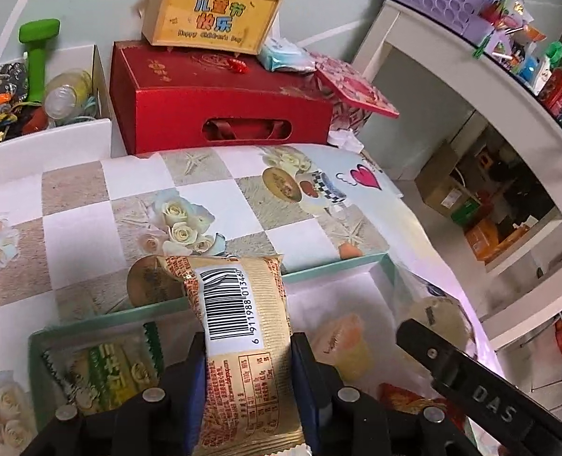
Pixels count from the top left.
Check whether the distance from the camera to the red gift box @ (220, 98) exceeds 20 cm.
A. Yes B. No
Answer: A.
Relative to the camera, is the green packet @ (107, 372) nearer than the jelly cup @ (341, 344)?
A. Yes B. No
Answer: A.
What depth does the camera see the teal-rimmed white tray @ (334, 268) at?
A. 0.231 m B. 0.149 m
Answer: A.
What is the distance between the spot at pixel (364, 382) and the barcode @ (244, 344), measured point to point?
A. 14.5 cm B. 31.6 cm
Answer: A.
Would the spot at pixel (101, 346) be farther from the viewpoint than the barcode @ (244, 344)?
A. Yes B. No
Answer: A.
